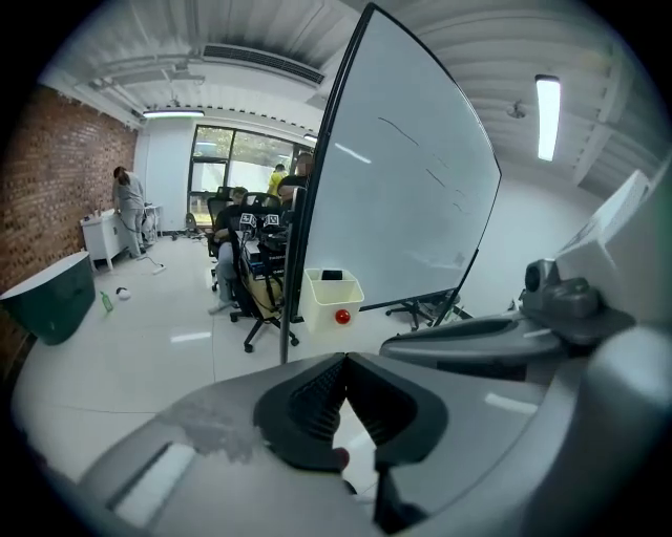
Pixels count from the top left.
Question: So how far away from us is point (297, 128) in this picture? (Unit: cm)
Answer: Around 293.7 cm.

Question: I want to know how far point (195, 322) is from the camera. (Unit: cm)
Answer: Around 113.7 cm.

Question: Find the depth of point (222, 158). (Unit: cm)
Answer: Around 266.2 cm.

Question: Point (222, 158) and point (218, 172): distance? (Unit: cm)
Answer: Around 32.1 cm.

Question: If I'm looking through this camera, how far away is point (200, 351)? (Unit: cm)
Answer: Around 93.6 cm.

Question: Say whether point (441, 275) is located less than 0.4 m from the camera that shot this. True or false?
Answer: False.

